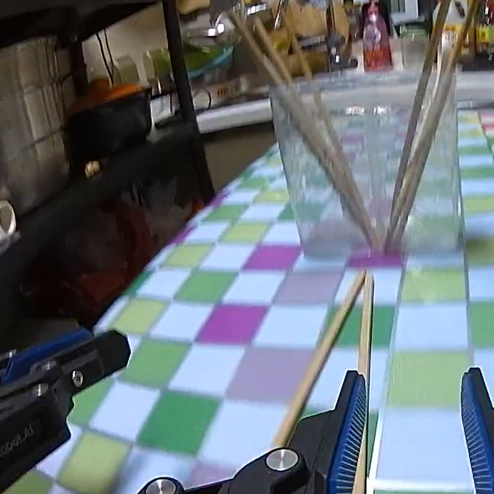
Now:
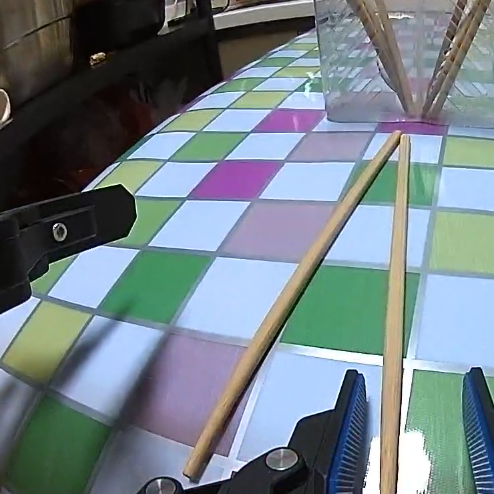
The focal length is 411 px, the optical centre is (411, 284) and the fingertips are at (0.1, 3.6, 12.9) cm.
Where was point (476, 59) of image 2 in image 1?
[435, 170]
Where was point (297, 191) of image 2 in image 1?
[282, 338]
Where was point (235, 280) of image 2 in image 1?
[240, 423]
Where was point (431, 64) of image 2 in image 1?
[390, 188]
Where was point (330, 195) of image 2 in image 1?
[309, 342]
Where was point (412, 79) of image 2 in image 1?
[374, 207]
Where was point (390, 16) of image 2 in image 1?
[348, 150]
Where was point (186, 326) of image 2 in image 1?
[208, 460]
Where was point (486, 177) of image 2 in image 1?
[437, 312]
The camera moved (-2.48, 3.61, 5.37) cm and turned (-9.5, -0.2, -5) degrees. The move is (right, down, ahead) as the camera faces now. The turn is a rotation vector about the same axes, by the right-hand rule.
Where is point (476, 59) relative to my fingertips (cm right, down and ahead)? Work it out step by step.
Same point in image 1: (435, 170)
Lens distortion: too large to triangulate
Estimated depth ≈ 26.0 cm
Right of the camera ≈ 4.7 cm
Down from the camera ≈ -16.1 cm
From the fingertips = (right, down, depth) − fingertips = (4.7, -16.1, 26.0) − (0.1, 3.6, 12.9) = (4.6, -19.7, 13.1) cm
Between the fingers? no
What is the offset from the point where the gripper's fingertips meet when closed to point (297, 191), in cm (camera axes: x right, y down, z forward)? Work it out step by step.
Same point in image 1: (282, 338)
Lens distortion: too large to triangulate
Estimated depth ≈ 22.2 cm
Right of the camera ≈ -6.5 cm
Down from the camera ≈ -5.2 cm
From the fingertips = (right, down, depth) − fingertips = (-6.5, -5.2, 22.2) − (0.1, 3.6, 12.9) = (-6.6, -8.8, 9.3) cm
Between the fingers? no
